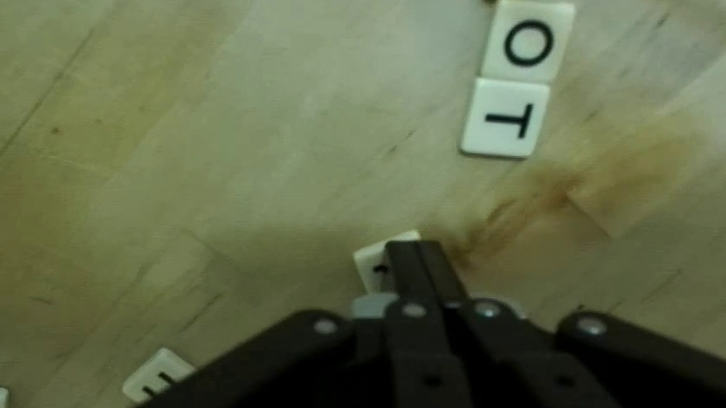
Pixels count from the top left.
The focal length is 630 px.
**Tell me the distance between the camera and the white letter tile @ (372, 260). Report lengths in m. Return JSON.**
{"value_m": 0.176}

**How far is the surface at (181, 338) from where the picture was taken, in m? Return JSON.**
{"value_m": 0.176}

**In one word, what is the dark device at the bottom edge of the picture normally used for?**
Gripping

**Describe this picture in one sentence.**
A dark gripper reaches over a pale wooden surface with a few white tiles on it, some showing black letters.

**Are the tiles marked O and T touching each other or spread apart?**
They are lined up right next to each other.

